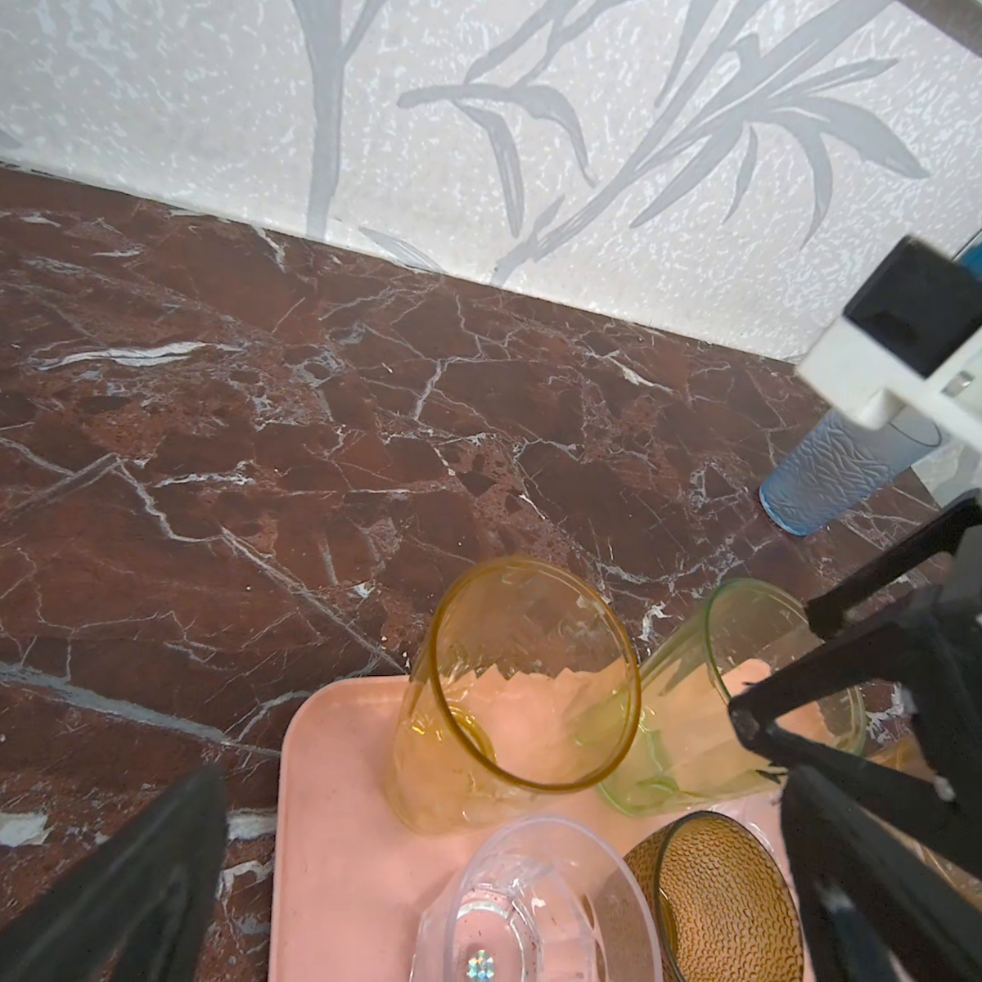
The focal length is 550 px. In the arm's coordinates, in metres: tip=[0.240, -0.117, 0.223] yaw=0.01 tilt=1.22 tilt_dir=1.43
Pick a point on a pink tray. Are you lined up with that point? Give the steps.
Pink tray: pixel (361, 874)
Where the gripper would land if lowered vertically: (322, 933)
Gap right in the image ≈ 0.013 m
Gap up in the image ≈ 0.021 m
Image right, in the arm's axes = (cos(yaw), sin(yaw)) = (cos(0.01), sin(0.01)) = (1.000, 0.010)
Image up, in the arm's axes = (-sin(yaw), cos(yaw)) = (-0.010, 1.000)
Move = gap right × image right + gap up × image up = 0.013 × (1.000, 0.010) + 0.021 × (-0.010, 1.000) = (0.013, 0.021) m
Target = tip + move = (0.240, -0.117) + (0.013, 0.021) = (0.253, -0.096) m
Length of the move = √(0.013² + 0.021²) = 0.025 m
Lined up (within 0.02 m)? 0.025 ≥ 0.02, so no
